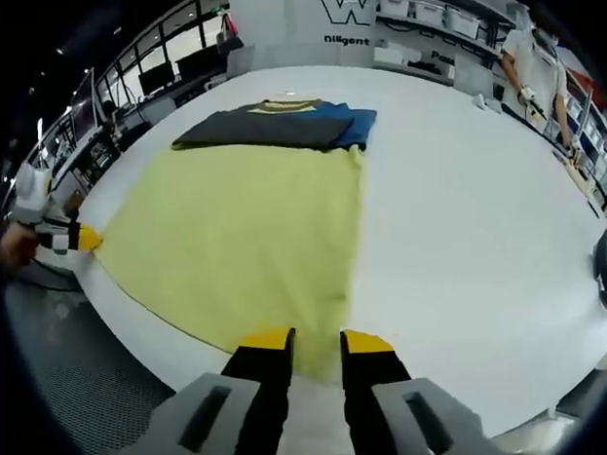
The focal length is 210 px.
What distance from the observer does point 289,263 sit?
0.15m

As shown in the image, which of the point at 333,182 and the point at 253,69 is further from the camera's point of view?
the point at 253,69

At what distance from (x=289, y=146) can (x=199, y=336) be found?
243mm

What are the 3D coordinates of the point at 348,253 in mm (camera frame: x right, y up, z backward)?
(35, -20, -155)

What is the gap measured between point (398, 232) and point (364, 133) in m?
0.16

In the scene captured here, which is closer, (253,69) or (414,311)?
(414,311)

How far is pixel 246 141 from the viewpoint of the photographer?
0.28 meters

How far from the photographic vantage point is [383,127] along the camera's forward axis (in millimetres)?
289

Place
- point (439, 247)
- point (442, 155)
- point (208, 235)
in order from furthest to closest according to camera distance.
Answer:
point (442, 155), point (208, 235), point (439, 247)

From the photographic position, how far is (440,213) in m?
0.17

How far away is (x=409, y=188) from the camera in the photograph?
0.642 ft

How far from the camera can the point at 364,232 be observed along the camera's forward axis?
0.547 ft

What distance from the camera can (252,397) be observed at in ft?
0.15

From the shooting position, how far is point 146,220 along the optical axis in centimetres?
21.0

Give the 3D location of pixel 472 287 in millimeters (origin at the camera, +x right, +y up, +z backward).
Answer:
(138, -48, -121)

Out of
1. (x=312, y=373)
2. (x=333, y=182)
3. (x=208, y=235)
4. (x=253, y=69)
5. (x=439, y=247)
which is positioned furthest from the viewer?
(x=253, y=69)

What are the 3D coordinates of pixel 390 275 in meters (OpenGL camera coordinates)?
(0.065, -0.035, -0.141)

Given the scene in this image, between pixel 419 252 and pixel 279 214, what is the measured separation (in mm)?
127

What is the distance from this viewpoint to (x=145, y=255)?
0.17 m

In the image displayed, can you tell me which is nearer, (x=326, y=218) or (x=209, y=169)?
(x=326, y=218)

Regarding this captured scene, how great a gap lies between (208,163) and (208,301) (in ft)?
0.67

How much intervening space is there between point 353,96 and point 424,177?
0.32m

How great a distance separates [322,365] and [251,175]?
0.670 ft
